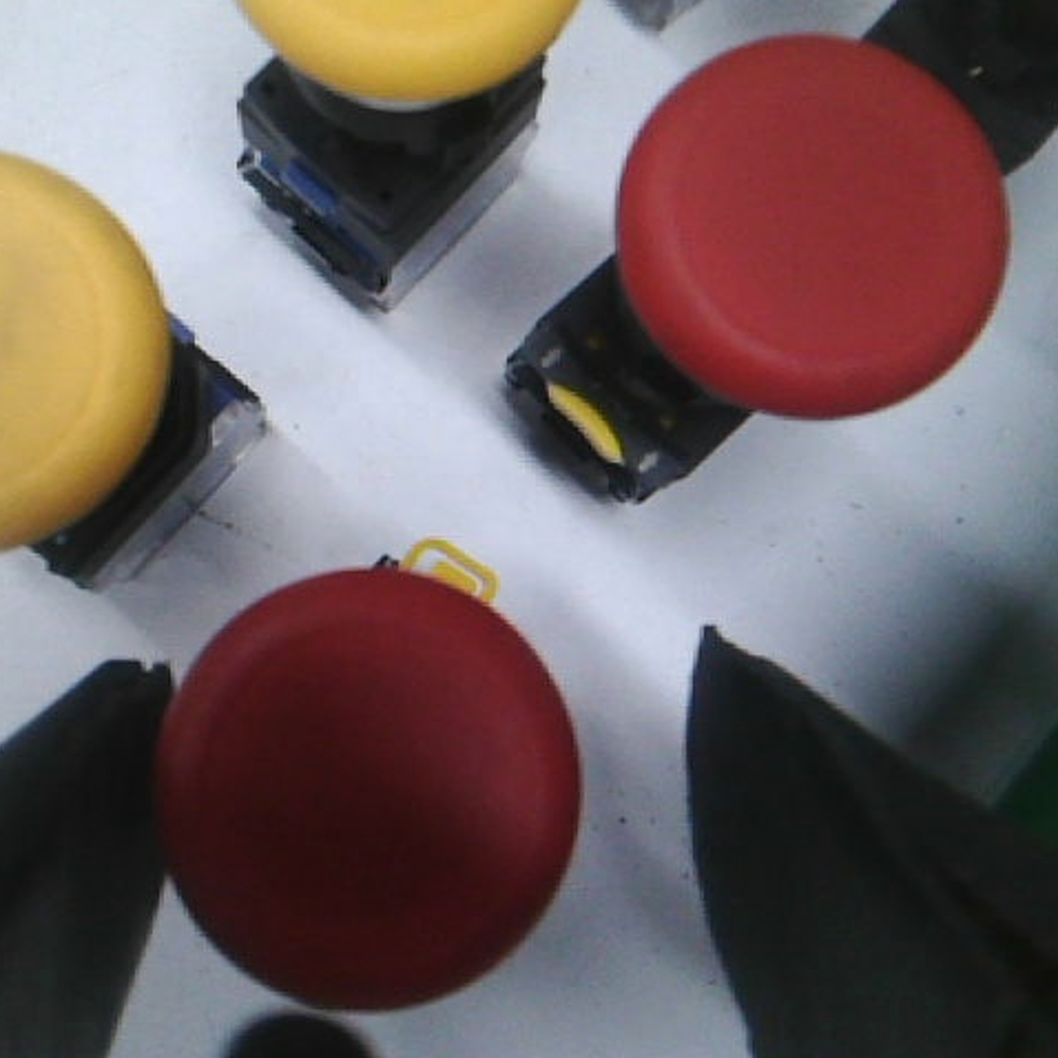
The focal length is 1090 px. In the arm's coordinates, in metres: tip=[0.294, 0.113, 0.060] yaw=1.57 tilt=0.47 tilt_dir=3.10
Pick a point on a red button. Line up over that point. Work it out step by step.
Red button: at (815, 226)
Where the gripper would land: (427, 792)
Error right in the image ≈ 0.035 m
Error up in the image ≈ 0.057 m
Image right, in the arm's axes = (cos(yaw), sin(yaw)) = (cos(1.57), sin(1.57)) = (0.001, 1.000)
Image up, in the arm's axes = (-sin(yaw), cos(yaw)) = (-1.000, 0.001)
Move = error right * image right + error up * image up = 0.035 * (0.001, 1.000) + 0.057 * (-1.000, 0.001) = (-0.057, 0.035) m
Target = tip + move = (0.294, 0.113) + (-0.057, 0.035) = (0.237, 0.148) m
Distance to move = sqrt((-0.057)^2 + 0.035^2) = 0.067 m
Already lined up (within 0.02 m)? 0.067 >= 0.02, so no
